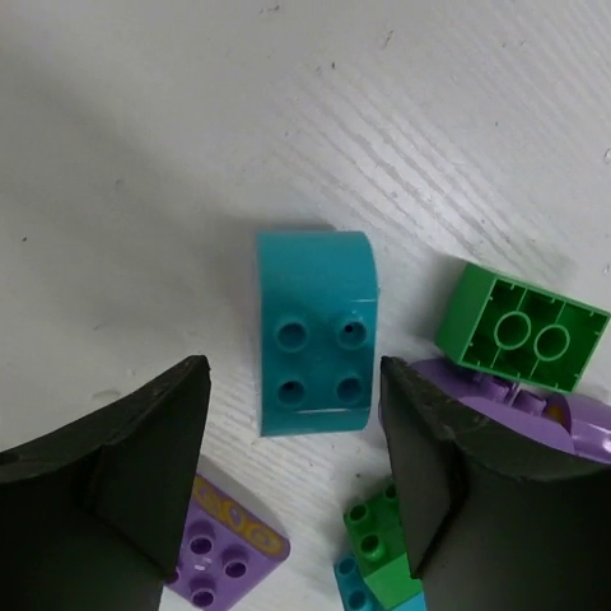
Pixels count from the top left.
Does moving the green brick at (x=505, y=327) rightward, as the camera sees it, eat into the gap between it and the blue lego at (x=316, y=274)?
No

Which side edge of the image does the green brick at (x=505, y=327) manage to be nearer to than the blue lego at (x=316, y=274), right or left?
Right

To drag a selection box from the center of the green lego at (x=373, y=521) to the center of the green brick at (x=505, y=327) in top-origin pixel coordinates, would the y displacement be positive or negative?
Negative

